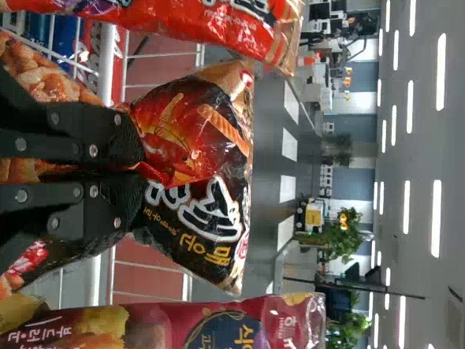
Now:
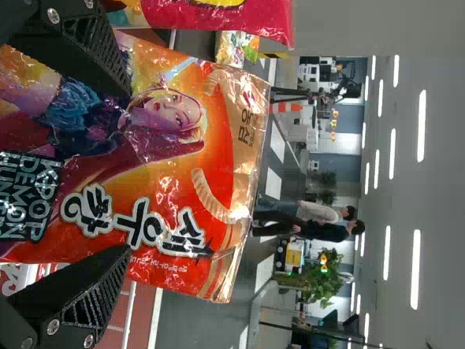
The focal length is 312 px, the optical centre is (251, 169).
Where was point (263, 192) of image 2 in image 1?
[280, 153]
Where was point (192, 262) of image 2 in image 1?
moved
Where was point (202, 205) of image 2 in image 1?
moved
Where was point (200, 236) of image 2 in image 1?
moved
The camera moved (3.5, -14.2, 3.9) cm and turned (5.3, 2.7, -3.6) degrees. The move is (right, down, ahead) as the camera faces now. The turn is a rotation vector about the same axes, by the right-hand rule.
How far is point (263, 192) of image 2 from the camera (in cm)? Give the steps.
Match in image 1: (280, 153)
Lens distortion: small
With the camera's turn undone = (280, 153) rotated by (-5.3, -2.7, 3.6) degrees = (265, 183)
Disparity in y = 183 − 192 = -9 px, too small to triangulate
Depth ≈ 552.1 cm
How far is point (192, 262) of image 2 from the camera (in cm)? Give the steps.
Match in image 1: it moved, so can't triangulate
Depth ≈ 20.5 cm
